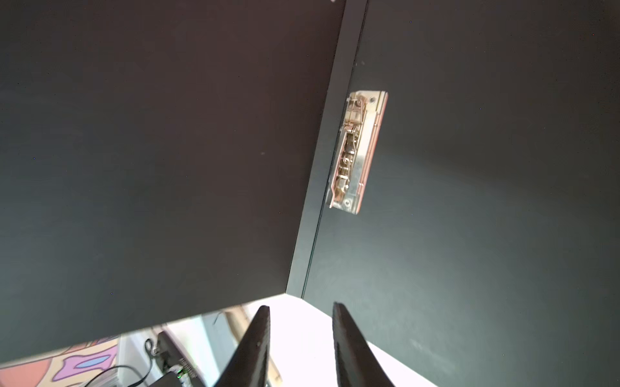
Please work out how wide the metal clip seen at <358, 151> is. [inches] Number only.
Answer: 1.3
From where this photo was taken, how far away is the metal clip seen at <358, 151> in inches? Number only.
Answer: 7.6
